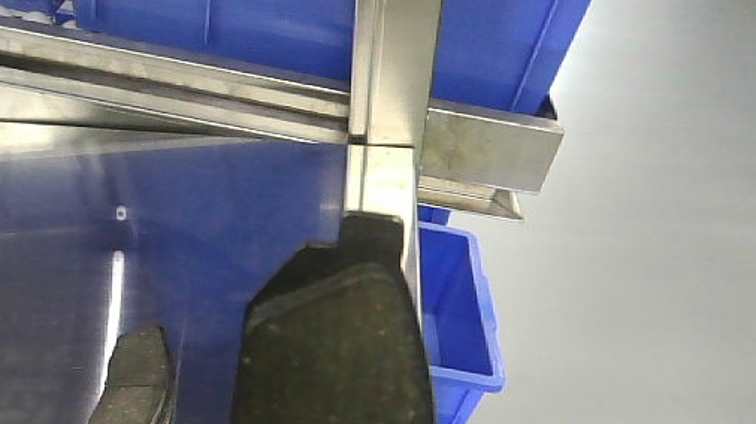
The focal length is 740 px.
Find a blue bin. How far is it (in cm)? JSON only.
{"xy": [459, 323], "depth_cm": 121.9}
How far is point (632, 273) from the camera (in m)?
1.859
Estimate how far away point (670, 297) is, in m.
1.796
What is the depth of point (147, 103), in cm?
62.7
